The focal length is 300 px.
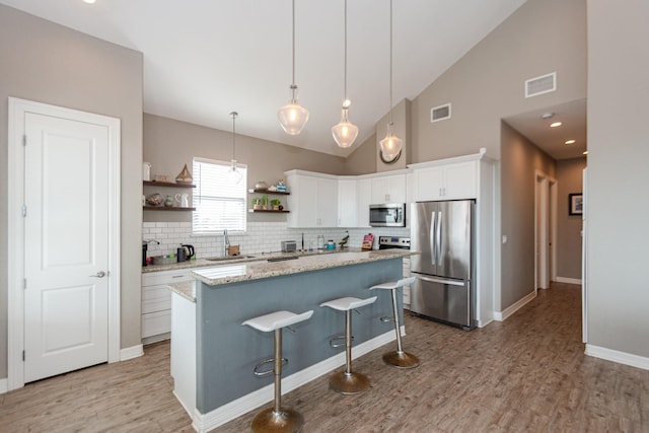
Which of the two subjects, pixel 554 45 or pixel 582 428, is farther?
pixel 554 45

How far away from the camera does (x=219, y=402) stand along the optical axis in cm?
220

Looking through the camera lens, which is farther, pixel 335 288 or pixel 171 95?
pixel 171 95

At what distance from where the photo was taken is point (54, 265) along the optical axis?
2.85 m

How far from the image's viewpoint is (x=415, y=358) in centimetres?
318

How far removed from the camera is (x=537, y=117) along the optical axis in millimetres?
4340

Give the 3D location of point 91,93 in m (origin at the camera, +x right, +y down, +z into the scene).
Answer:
(-2.35, -1.24, 3.06)

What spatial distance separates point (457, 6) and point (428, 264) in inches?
138

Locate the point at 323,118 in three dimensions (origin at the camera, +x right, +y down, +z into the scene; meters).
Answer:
(-0.01, -1.75, 5.38)

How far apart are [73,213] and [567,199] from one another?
351 inches

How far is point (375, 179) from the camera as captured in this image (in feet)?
18.6

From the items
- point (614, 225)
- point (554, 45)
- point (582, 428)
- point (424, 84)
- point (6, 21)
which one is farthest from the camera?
point (424, 84)

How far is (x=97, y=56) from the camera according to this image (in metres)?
3.09

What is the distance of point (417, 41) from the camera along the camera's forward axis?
4.33m

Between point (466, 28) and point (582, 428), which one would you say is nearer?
point (582, 428)

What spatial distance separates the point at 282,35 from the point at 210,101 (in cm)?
142

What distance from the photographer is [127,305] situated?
127 inches

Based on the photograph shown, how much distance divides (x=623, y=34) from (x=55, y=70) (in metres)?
5.58

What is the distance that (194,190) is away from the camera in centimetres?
461

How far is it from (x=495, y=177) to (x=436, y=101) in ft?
5.38

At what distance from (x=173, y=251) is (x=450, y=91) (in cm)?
497

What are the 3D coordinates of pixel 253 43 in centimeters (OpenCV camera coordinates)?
(-86, -207, 362)

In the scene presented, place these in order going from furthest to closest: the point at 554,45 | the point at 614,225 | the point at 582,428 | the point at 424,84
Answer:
1. the point at 424,84
2. the point at 554,45
3. the point at 614,225
4. the point at 582,428
